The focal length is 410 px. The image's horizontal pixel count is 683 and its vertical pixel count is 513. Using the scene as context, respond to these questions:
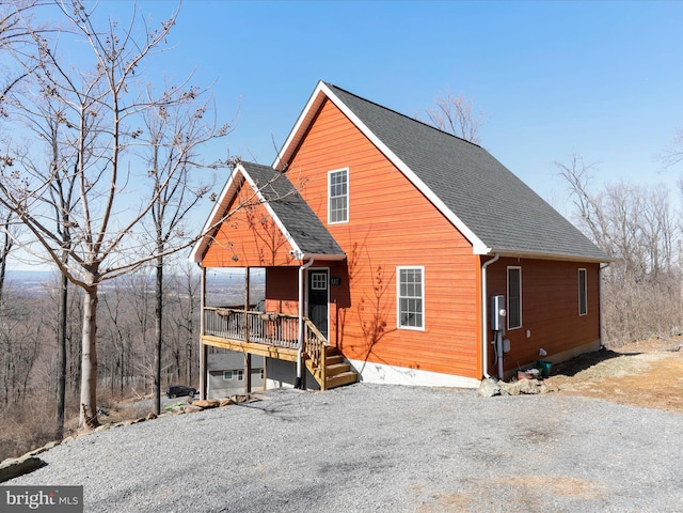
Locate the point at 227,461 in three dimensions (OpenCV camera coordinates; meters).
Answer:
(-1.63, 2.94, 5.91)

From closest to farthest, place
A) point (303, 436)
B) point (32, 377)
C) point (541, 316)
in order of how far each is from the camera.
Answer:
point (303, 436)
point (541, 316)
point (32, 377)

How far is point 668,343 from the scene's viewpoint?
17734 mm

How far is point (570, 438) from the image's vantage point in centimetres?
651

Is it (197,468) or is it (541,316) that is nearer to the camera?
(197,468)

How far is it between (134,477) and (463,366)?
7067 mm

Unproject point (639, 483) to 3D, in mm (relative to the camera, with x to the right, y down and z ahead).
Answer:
(3551, 2700, 4898)

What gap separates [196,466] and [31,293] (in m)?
45.2

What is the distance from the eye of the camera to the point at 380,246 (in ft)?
37.7

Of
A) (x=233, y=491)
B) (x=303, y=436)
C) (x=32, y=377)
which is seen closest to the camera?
(x=233, y=491)

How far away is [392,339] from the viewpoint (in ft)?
36.3

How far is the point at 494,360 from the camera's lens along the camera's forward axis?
32.4 ft

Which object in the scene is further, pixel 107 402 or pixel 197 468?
pixel 107 402

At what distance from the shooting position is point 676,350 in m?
15.7

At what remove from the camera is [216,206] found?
43.8ft

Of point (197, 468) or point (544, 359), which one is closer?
point (197, 468)

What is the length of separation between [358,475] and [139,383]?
50.2 metres

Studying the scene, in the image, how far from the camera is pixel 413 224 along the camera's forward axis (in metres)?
10.8

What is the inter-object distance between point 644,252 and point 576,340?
28063 millimetres

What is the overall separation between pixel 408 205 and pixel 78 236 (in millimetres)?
7524

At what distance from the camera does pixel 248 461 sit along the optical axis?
5.89 meters

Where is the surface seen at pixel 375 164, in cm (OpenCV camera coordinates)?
(95, -262, 1166)

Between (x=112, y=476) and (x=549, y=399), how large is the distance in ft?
27.2
